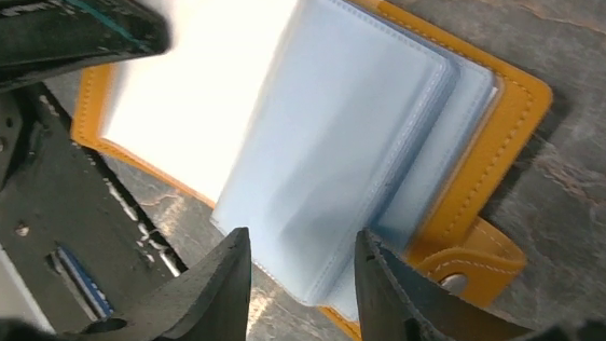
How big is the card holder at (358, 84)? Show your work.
True span ≈ 9.2 cm
Edge pixels: (257, 262), (388, 26)
Span in pixels = √((388 - 257)² + (262 - 26)²) = 270 px
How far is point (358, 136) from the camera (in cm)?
14.3
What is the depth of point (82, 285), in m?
0.259
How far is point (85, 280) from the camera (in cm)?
26.0
